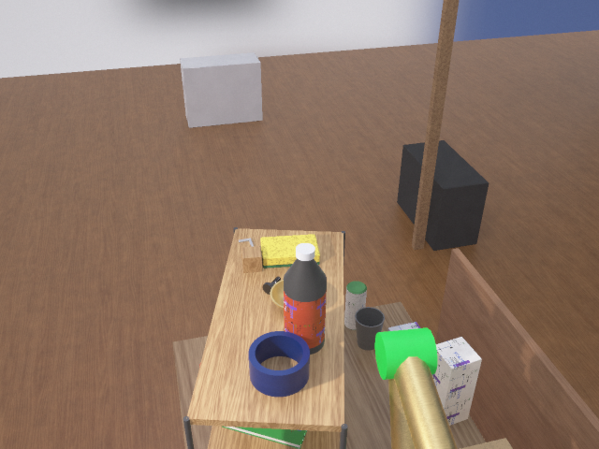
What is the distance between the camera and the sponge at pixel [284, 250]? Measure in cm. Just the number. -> 122
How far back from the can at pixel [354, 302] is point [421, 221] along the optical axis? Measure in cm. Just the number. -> 135
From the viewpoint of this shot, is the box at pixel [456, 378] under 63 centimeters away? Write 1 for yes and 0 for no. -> 0
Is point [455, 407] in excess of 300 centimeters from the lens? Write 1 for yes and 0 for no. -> 0
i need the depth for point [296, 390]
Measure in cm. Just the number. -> 95
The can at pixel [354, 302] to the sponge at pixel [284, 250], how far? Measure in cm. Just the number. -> 43
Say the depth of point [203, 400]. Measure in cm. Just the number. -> 94
